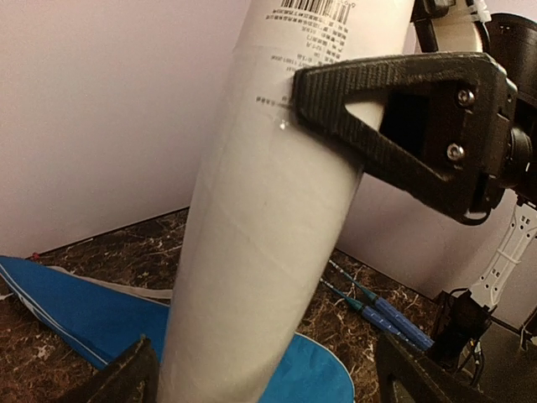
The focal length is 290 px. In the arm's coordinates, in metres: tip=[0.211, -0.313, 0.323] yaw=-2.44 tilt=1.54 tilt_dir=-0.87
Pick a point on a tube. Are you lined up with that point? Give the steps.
Tube: at (274, 191)
Spot straight below the gripper: (249, 399)
Gap right in the picture ≈ -0.009 m (measured parallel to the ground, though from here the point appears right of the landing spot)
Gap up in the picture ≈ 0.026 m
Picture right, in the arm's axes = (cos(yaw), sin(yaw)) = (cos(-2.44), sin(-2.44)) = (-0.764, -0.645)
Picture up, in the arm's axes = (-sin(yaw), cos(yaw)) = (0.645, -0.764)
Move = gap right × picture right + gap up × picture up = -0.009 × (-0.764, -0.645) + 0.026 × (0.645, -0.764) = (0.024, -0.014) m
Target = tip + move = (0.211, -0.313) + (0.024, -0.014) = (0.235, -0.327) m
Length of the move = √(0.024² + (-0.014)²) = 0.028 m
Lined up (within 0.02 m)? 0.028 ≥ 0.02, so no
